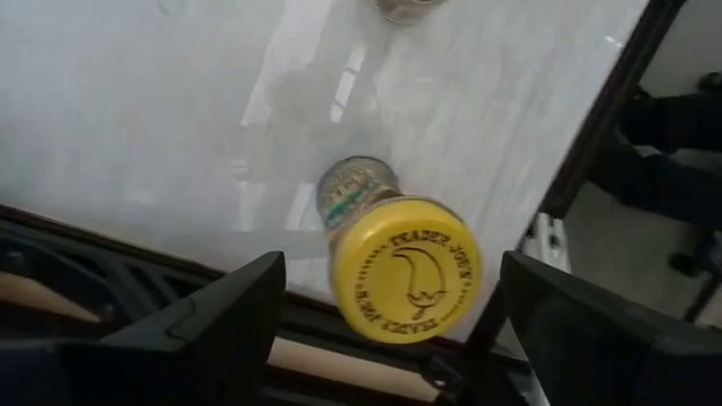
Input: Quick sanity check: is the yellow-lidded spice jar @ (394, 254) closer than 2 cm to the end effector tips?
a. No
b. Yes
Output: b
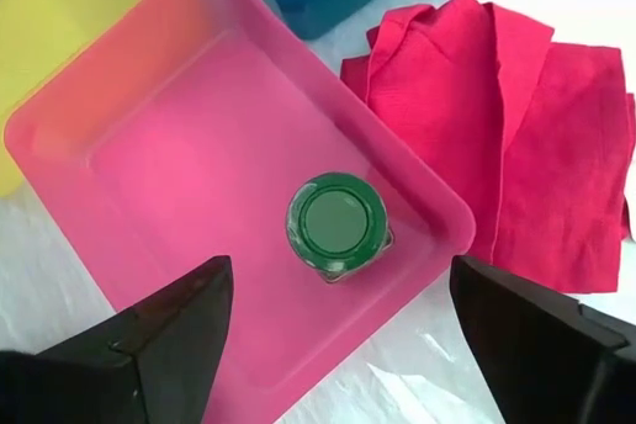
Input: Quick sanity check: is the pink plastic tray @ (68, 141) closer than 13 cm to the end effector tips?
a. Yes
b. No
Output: b
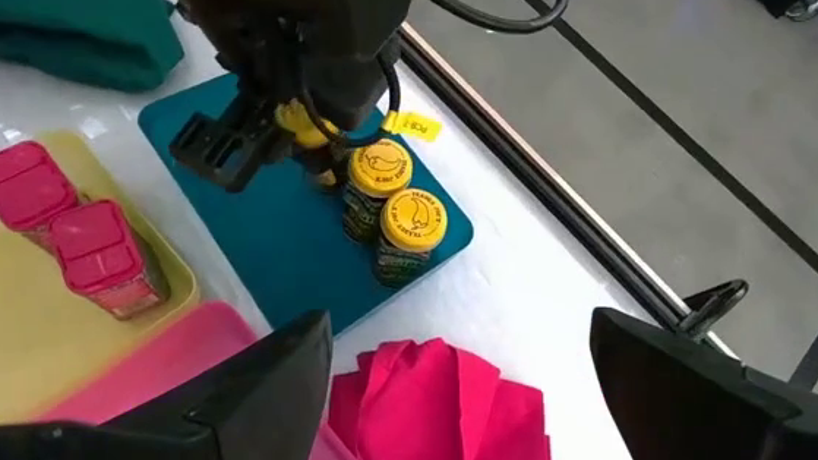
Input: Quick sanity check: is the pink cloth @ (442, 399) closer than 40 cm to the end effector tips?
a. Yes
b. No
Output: a
